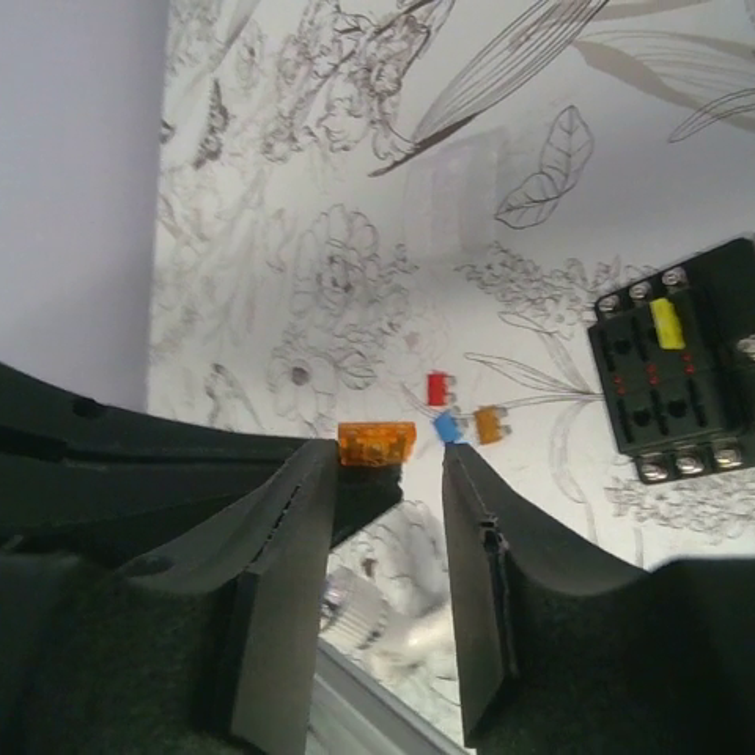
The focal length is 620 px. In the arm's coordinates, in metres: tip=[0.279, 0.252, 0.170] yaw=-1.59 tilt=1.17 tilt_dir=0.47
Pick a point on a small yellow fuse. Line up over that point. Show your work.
Small yellow fuse: pixel (368, 444)
Going straight down, the gripper lands at: (388, 455)
Offset right in the image ≈ -0.002 m
Offset up in the image ≈ 0.003 m
Image right, in the arm's axes = (cos(yaw), sin(yaw)) = (cos(-1.59), sin(-1.59)) = (-0.019, -1.000)
Image up, in the arm's axes = (-sin(yaw), cos(yaw)) = (1.000, -0.019)
Move = offset right * image right + offset up * image up = -0.002 * (-0.019, -1.000) + 0.003 * (1.000, -0.019) = (0.003, 0.002) m
Target = tip + move = (0.279, 0.252) + (0.003, 0.002) = (0.282, 0.254) m
Length of the move = sqrt(0.003^2 + 0.002^2) = 0.004 m
Already lined up (within 0.02 m)? 0.004 < 0.02, so yes
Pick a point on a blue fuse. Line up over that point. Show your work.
Blue fuse: pixel (449, 428)
Going straight down, the gripper lands at: (388, 455)
Offset right in the image ≈ -0.130 m, ignoring height (the point only appears right of the landing spot because of the viewpoint)
Offset up in the image ≈ 0.006 m
Image right, in the arm's axes = (cos(yaw), sin(yaw)) = (cos(-1.59), sin(-1.59)) = (-0.019, -1.000)
Image up, in the arm's axes = (-sin(yaw), cos(yaw)) = (1.000, -0.019)
Move = offset right * image right + offset up * image up = -0.130 * (-0.019, -1.000) + 0.006 * (1.000, -0.019) = (0.008, 0.130) m
Target = tip + move = (0.279, 0.252) + (0.008, 0.130) = (0.287, 0.382) m
Length of the move = sqrt(0.008^2 + 0.130^2) = 0.130 m
Already lined up (within 0.02 m)? 0.130 >= 0.02, so no
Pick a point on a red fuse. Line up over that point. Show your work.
Red fuse: pixel (439, 381)
Going straight down, the gripper lands at: (388, 455)
Offset right in the image ≈ -0.137 m, ignoring height (the point only appears right of the landing spot because of the viewpoint)
Offset up in the image ≈ 0.033 m
Image right, in the arm's axes = (cos(yaw), sin(yaw)) = (cos(-1.59), sin(-1.59)) = (-0.019, -1.000)
Image up, in the arm's axes = (-sin(yaw), cos(yaw)) = (1.000, -0.019)
Move = offset right * image right + offset up * image up = -0.137 * (-0.019, -1.000) + 0.033 * (1.000, -0.019) = (0.036, 0.136) m
Target = tip + move = (0.279, 0.252) + (0.036, 0.136) = (0.315, 0.388) m
Length of the move = sqrt(0.036^2 + 0.136^2) = 0.141 m
Already lined up (within 0.02 m)? 0.141 >= 0.02, so no
